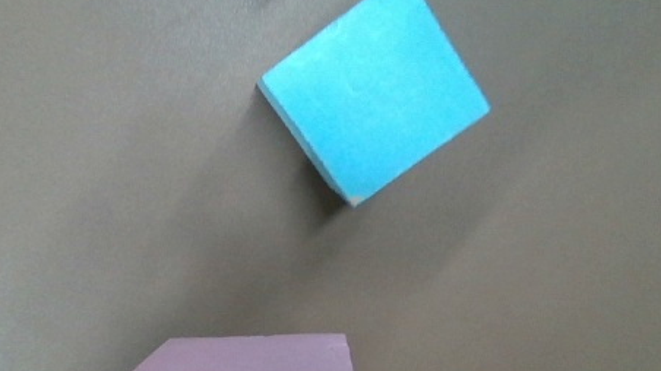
The real-world width of the light blue block at pixel <379, 89> is close to sixty-three millimetres.
